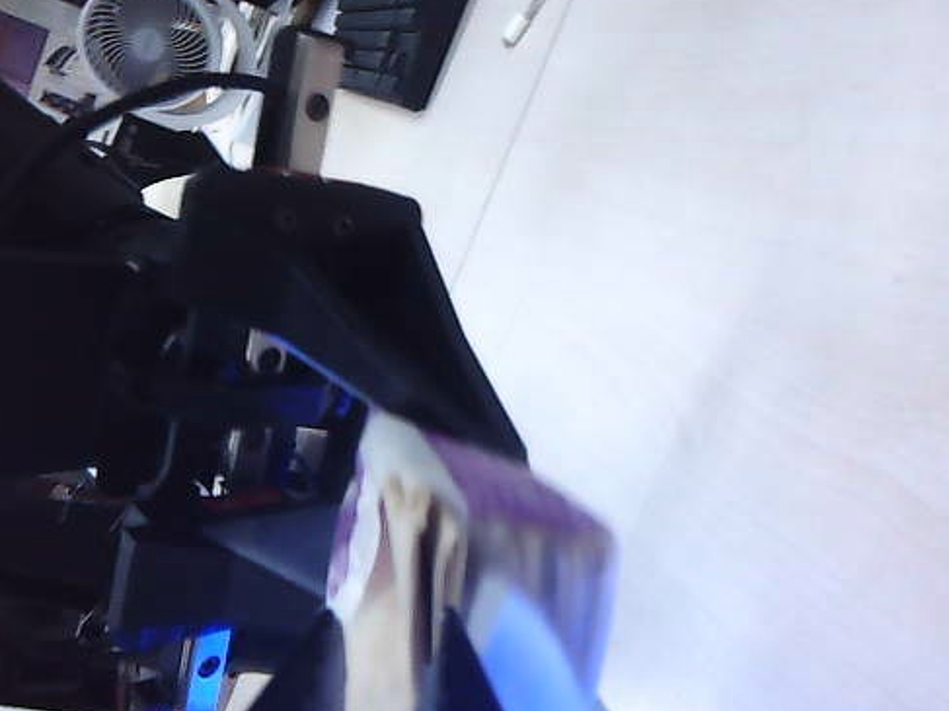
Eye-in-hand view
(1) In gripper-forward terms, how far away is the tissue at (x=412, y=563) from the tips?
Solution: 12 millimetres.
